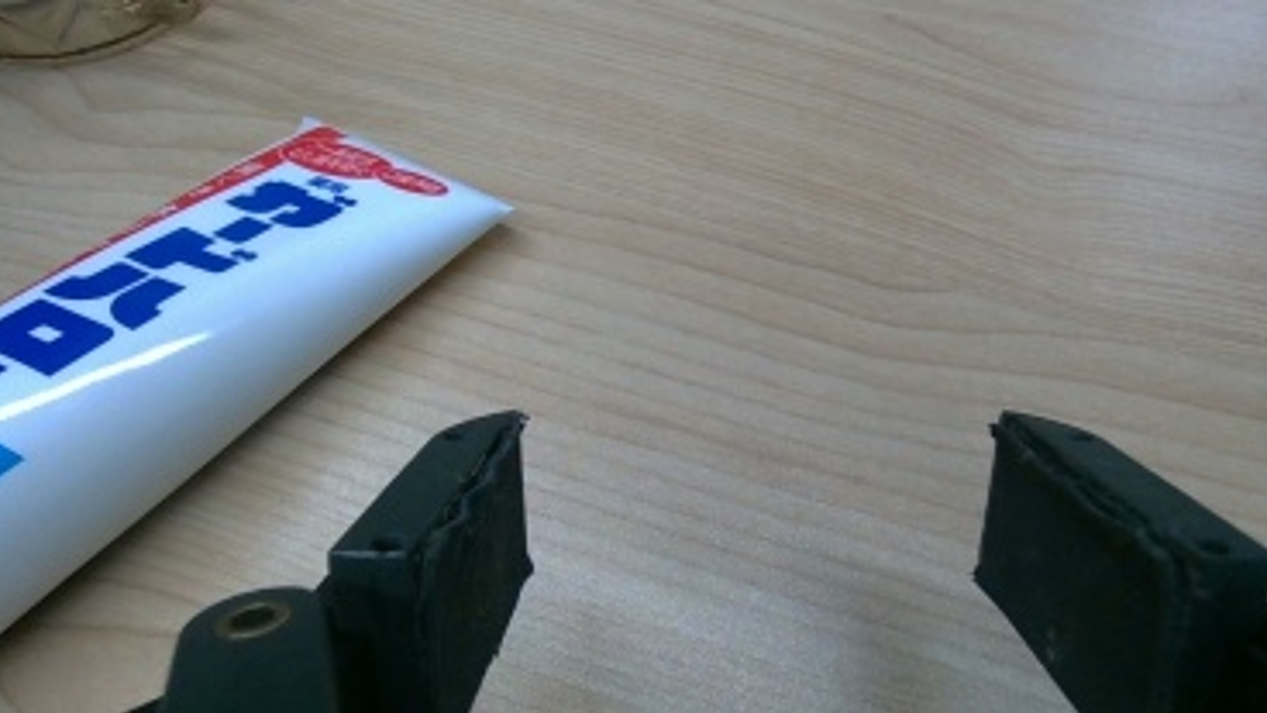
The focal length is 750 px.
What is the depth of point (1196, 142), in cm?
18.5
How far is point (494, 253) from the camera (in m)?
0.17
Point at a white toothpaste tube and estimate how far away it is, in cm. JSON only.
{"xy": [135, 356], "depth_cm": 12.1}
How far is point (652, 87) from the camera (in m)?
0.20
